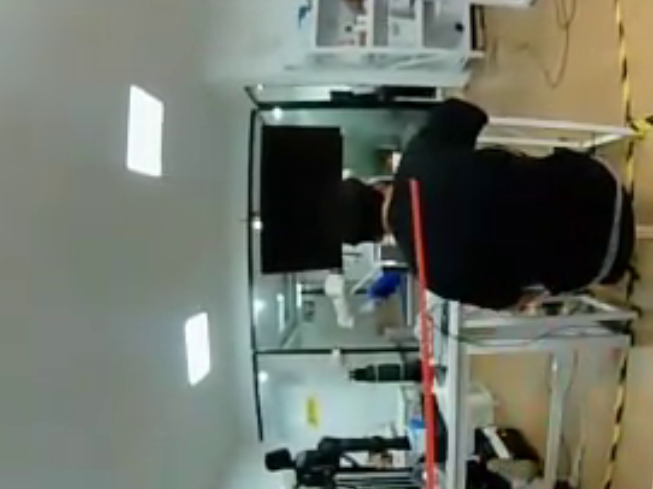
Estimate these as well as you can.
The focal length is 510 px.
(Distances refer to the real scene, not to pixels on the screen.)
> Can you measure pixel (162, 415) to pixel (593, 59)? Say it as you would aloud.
Three hundred seventy-five centimetres
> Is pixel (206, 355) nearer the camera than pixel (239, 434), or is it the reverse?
Pixel (206, 355)
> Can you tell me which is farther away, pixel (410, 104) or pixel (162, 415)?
Pixel (410, 104)
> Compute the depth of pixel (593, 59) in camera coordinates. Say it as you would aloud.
One hundred ninety-nine centimetres
